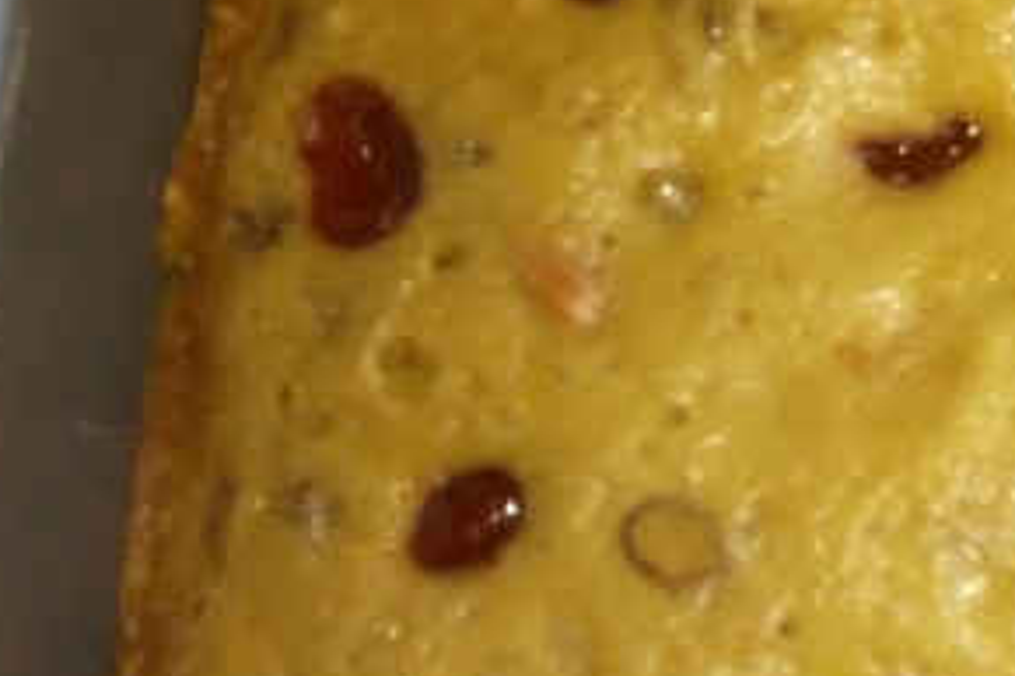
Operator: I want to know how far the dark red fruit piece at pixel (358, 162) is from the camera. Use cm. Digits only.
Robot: 29.1
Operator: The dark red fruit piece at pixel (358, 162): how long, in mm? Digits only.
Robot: 14
